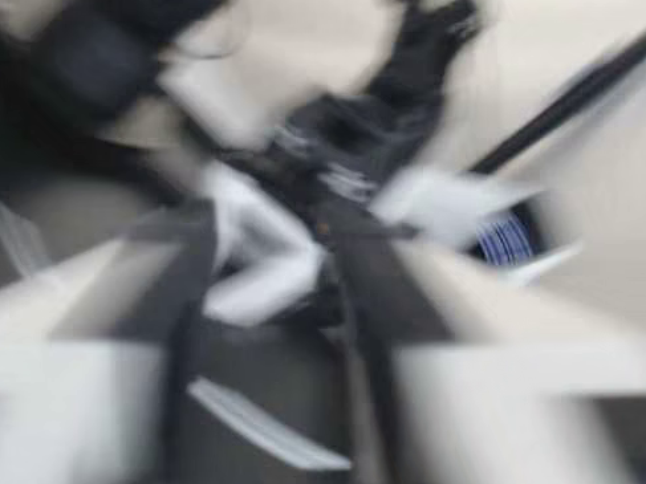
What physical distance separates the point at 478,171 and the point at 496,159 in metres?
0.027

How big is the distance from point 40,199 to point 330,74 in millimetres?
566

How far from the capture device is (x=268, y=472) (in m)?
0.655

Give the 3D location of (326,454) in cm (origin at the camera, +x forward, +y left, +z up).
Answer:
(74.7, -0.3, -18.6)

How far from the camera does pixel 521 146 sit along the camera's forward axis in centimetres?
102.9

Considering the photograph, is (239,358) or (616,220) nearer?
(239,358)

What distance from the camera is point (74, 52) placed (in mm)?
709

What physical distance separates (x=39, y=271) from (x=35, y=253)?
0.016 meters

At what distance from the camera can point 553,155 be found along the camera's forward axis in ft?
3.322

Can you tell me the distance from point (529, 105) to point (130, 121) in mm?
520

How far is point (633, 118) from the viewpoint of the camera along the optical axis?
980mm

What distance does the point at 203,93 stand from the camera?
103.9cm

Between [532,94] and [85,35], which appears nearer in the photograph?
[85,35]

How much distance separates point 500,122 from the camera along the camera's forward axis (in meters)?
1.069

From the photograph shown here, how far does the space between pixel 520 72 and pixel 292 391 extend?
52.7 centimetres

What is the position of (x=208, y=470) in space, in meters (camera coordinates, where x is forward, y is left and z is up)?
(0.604, 0.082, -0.163)

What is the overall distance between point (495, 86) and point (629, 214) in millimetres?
230

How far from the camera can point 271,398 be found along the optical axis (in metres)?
0.732

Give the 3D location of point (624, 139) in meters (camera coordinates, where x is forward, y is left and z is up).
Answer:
(0.981, -0.344, 0.117)

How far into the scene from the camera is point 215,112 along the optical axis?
1031 millimetres

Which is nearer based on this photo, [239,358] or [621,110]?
[239,358]
